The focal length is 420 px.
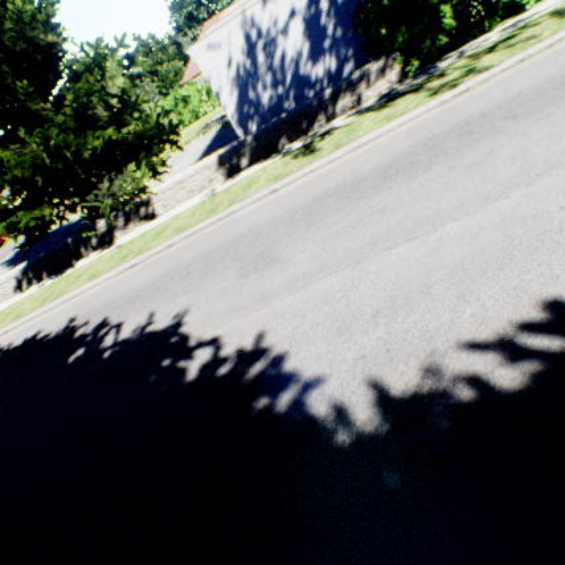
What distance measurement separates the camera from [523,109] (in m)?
6.10

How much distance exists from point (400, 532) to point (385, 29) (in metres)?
11.0

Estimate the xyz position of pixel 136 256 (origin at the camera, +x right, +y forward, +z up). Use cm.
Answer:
(-350, 1020, 64)

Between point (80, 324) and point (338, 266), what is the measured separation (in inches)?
232

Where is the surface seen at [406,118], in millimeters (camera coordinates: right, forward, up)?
(2449, 8300, 3236)

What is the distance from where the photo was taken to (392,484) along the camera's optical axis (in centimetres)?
270

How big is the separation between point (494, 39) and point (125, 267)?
10030 mm

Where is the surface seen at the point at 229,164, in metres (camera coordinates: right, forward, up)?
(-1.47, 11.79, 3.29)

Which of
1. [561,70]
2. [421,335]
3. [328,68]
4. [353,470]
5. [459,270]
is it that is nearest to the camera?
[353,470]

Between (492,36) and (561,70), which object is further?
(492,36)

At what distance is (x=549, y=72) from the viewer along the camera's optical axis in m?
6.71

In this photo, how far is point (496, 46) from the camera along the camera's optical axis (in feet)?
29.2

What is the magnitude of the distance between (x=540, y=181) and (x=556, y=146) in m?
0.78

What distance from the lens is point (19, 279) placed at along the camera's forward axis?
1382cm

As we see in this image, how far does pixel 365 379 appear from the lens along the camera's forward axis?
351cm

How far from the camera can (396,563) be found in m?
2.34

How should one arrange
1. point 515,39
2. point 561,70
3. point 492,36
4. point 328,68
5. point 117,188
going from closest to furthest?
point 561,70
point 515,39
point 492,36
point 117,188
point 328,68

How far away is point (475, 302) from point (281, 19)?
12.7 metres

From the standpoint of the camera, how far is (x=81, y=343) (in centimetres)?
763

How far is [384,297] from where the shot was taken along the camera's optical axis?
168 inches

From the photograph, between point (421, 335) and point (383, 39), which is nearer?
point (421, 335)

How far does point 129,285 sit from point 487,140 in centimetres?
718

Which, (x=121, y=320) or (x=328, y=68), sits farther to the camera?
(x=328, y=68)
